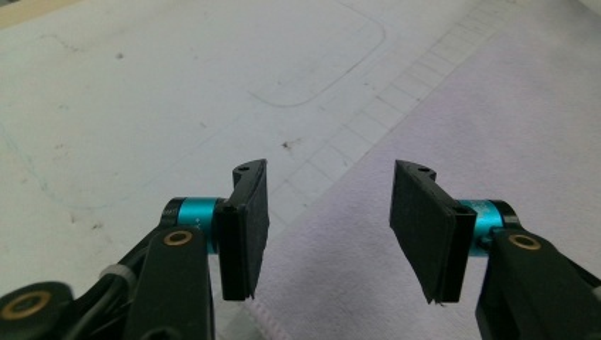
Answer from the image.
Guess how far point column 516, row 150 is from the lens.
A. 430 mm B. 205 mm C. 297 mm
Answer: B
closest to cam between point column 330, row 200 and point column 379, row 111?
A. point column 330, row 200 B. point column 379, row 111
Answer: A
I want to know how far point column 153, row 187 is from the camera.
A. 175 mm B. 281 mm
Answer: A
